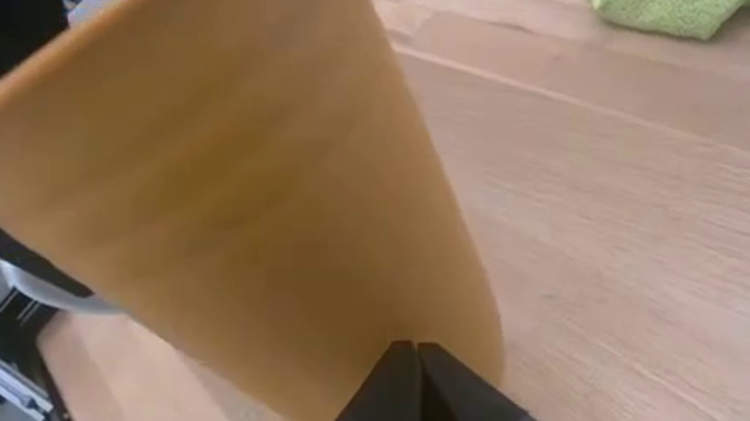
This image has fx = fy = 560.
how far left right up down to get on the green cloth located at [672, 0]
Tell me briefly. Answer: 19.6cm right and 9.8cm up.
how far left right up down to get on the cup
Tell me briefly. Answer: 3.9cm left and 4.3cm up.
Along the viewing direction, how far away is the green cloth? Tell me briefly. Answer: Around 38.6cm.
